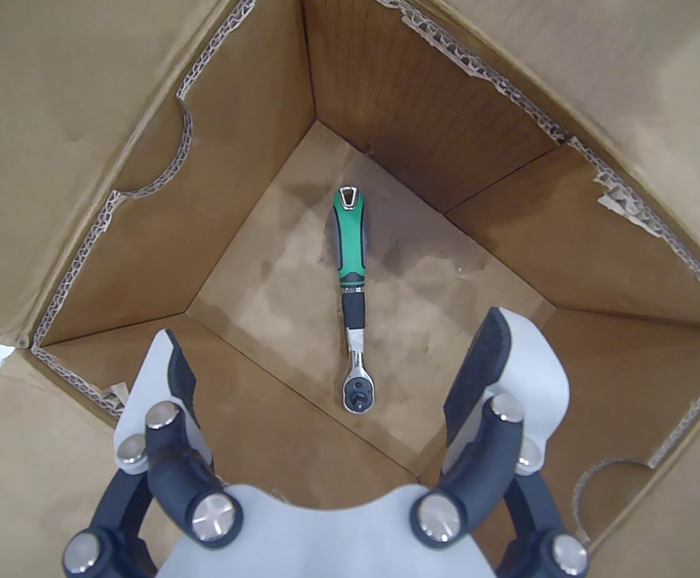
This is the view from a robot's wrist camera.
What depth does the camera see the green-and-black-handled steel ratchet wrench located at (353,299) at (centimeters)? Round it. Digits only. 27
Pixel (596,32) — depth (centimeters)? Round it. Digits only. 12
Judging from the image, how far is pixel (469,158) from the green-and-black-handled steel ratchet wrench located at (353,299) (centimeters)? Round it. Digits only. 14
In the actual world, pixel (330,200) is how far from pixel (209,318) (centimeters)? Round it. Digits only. 16
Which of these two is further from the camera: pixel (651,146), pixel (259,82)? pixel (259,82)
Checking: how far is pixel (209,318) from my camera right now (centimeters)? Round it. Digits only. 29
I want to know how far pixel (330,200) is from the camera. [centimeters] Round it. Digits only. 28
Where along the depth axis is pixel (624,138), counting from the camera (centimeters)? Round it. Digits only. 12
